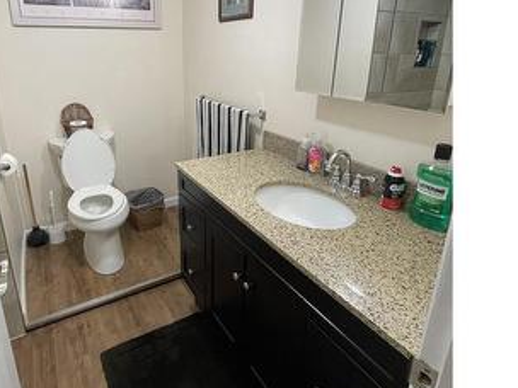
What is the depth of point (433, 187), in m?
1.032
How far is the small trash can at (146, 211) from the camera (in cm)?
255.9
